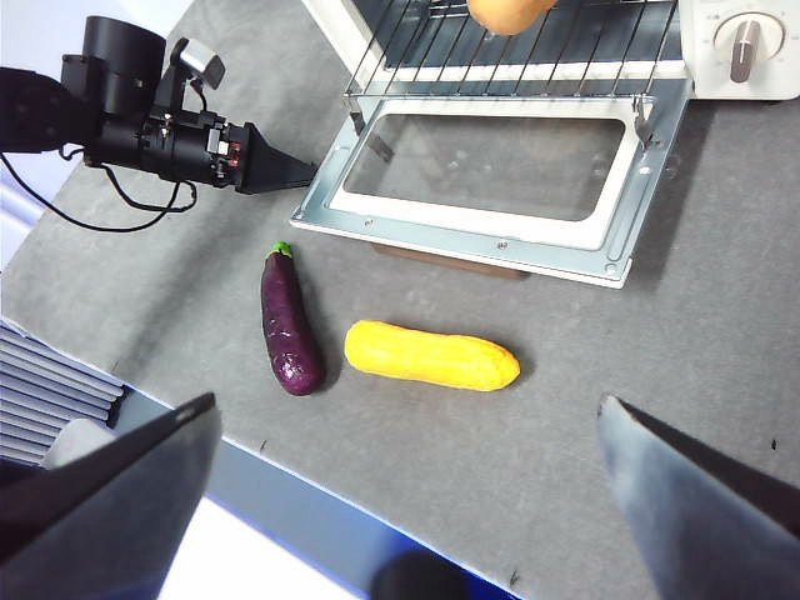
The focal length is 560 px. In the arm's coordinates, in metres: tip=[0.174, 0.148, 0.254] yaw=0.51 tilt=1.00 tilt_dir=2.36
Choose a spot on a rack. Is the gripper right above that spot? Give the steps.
Rack: pixel (406, 50)
Where the gripper would land: (571, 561)
Offset right in the image ≈ -0.070 m
Offset up in the image ≈ 0.399 m
Image right, in the arm's axes = (cos(yaw), sin(yaw)) = (cos(0.51), sin(0.51)) = (0.873, 0.488)
Image up, in the arm's axes = (-sin(yaw), cos(yaw)) = (-0.488, 0.873)
Move = offset right * image right + offset up * image up = -0.070 * (0.873, 0.488) + 0.399 * (-0.488, 0.873) = (-0.256, 0.314) m
Target = tip + move = (0.174, 0.148) + (-0.256, 0.314) = (-0.082, 0.462) m
Distance to move = sqrt((-0.256)^2 + 0.314^2) = 0.405 m
Lined up (within 0.02 m)? 0.405 >= 0.02, so no
